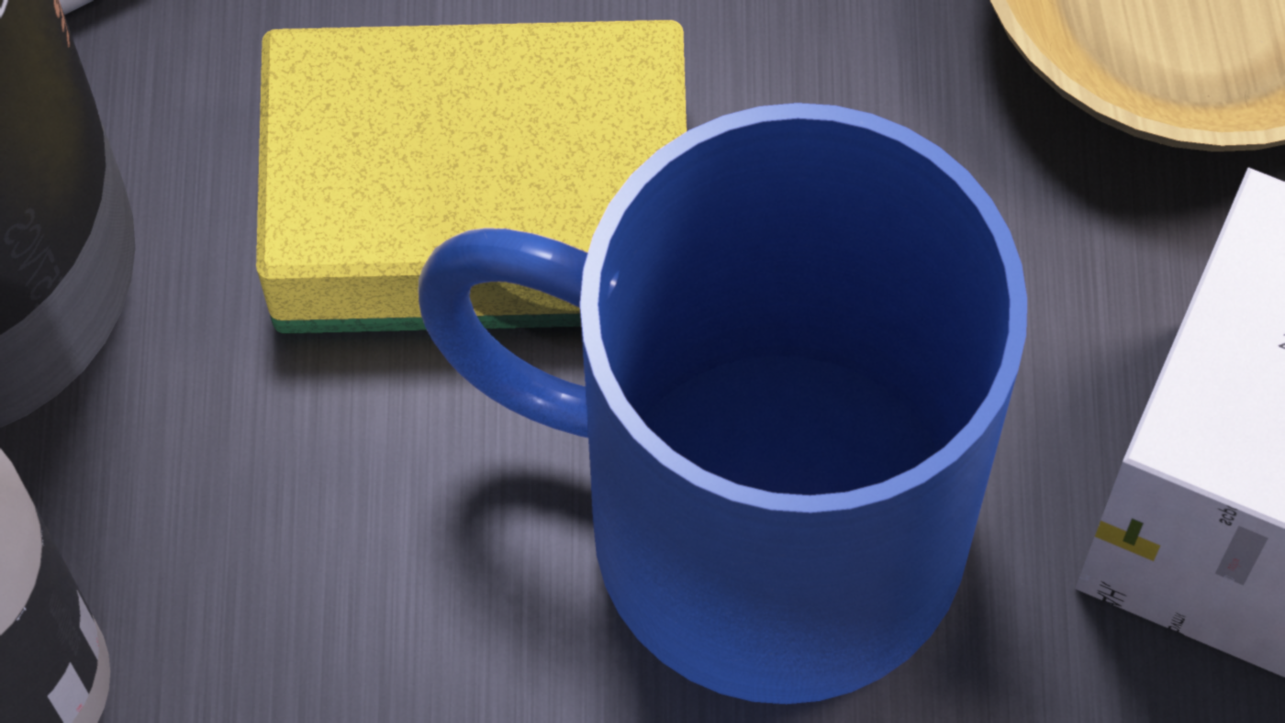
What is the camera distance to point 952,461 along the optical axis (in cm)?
54.3

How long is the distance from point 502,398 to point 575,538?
0.039 m

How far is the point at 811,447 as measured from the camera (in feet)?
2.174

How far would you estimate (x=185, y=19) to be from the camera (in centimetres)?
70.7

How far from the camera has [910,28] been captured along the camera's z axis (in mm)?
705

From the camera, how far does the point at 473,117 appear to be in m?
0.662

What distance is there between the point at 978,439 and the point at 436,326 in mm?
120

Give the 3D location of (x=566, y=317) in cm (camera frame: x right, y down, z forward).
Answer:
(-1.6, -0.9, 67.3)

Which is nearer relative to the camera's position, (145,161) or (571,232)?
(571,232)

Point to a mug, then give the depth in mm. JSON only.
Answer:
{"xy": [775, 375], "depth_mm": 669}

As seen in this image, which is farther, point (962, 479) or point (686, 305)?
point (686, 305)

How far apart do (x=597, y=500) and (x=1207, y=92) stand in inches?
6.91

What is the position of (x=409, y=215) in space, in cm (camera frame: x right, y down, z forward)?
(-4.8, -3.0, 65.3)

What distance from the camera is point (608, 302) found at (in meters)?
0.581

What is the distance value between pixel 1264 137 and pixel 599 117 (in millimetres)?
138

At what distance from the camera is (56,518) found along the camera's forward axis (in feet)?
2.171

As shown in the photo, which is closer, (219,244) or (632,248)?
(632,248)

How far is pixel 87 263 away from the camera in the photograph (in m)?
0.648
